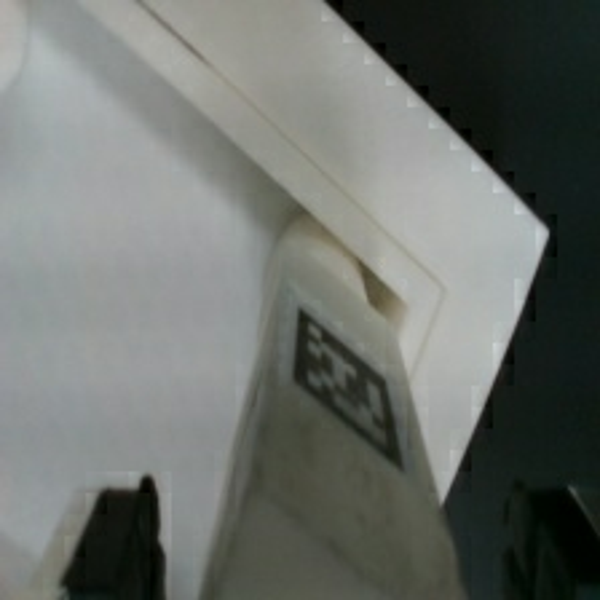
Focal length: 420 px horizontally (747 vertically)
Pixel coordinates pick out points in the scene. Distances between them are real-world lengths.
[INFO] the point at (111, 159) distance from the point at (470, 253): 108 millimetres
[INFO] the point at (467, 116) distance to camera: 133 millimetres
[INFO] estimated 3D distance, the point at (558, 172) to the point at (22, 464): 193 millimetres
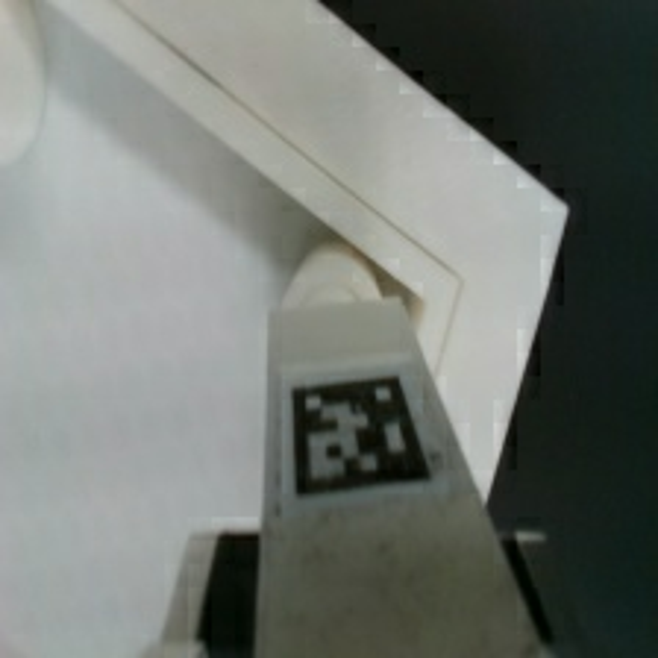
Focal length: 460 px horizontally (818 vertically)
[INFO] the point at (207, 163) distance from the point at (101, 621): 96 millimetres
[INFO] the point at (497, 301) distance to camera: 120 millimetres
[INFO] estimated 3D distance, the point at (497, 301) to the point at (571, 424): 52 millimetres
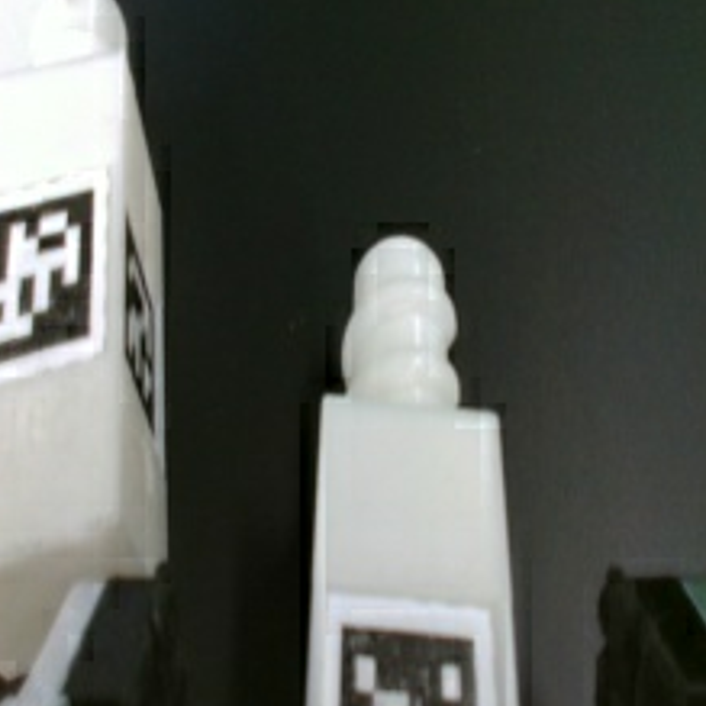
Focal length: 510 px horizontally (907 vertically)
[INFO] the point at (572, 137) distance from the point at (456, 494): 99 millimetres
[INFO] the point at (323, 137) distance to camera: 146 millimetres
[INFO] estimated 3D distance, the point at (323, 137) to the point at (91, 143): 63 millimetres
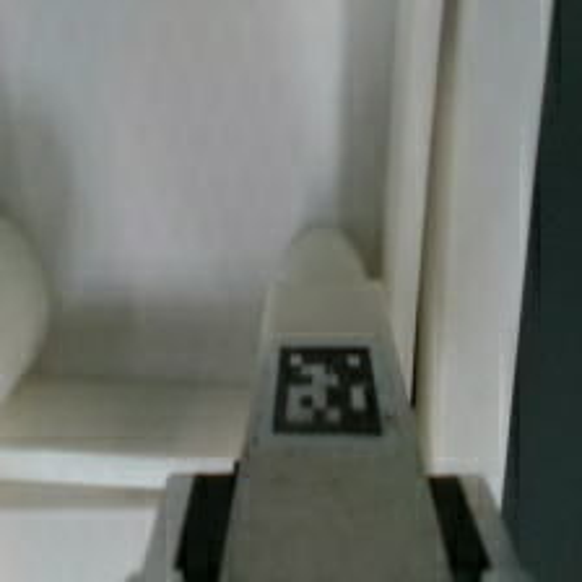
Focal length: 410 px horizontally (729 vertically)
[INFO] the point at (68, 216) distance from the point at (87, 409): 39 millimetres
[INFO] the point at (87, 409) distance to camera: 147 millimetres
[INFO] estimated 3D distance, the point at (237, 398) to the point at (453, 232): 81 millimetres
